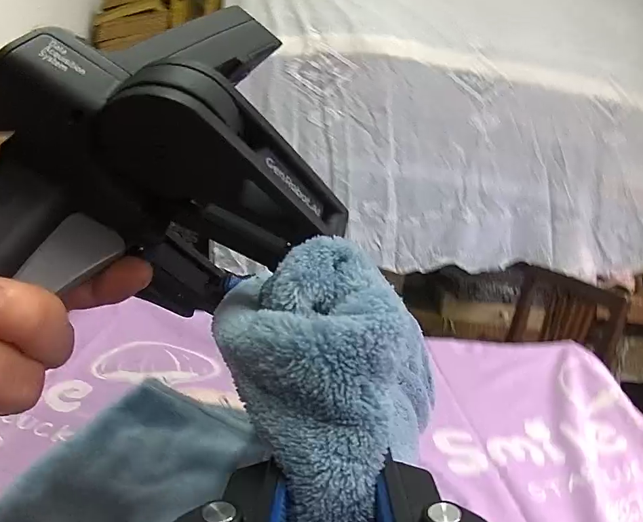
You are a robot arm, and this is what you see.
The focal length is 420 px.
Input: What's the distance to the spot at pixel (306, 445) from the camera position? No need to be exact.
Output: The estimated depth of the spot at pixel (306, 445) from the camera is 3 in.
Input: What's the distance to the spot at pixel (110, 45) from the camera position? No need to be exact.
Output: The estimated depth of the spot at pixel (110, 45) from the camera is 49 in.
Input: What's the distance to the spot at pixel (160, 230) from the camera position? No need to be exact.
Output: The estimated depth of the spot at pixel (160, 230) from the camera is 5 in.
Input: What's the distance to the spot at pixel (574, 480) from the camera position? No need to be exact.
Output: The estimated depth of the spot at pixel (574, 480) from the camera is 11 in.
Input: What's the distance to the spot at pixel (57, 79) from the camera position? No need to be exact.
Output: The estimated depth of the spot at pixel (57, 79) from the camera is 4 in.
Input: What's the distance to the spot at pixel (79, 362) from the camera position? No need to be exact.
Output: The estimated depth of the spot at pixel (79, 362) from the camera is 17 in.
